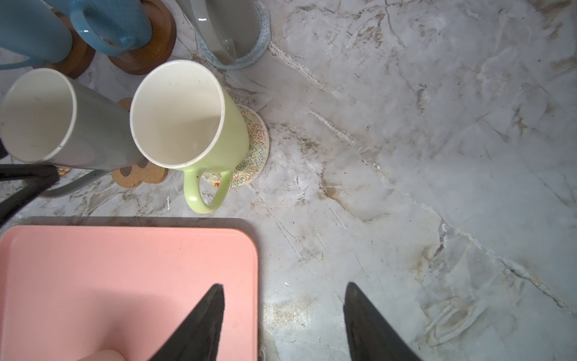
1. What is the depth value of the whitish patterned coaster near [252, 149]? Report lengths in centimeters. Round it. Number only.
26
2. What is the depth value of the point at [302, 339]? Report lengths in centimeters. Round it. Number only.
24
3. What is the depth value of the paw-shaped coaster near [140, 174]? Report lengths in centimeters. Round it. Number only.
28
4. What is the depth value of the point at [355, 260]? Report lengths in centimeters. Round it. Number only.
24
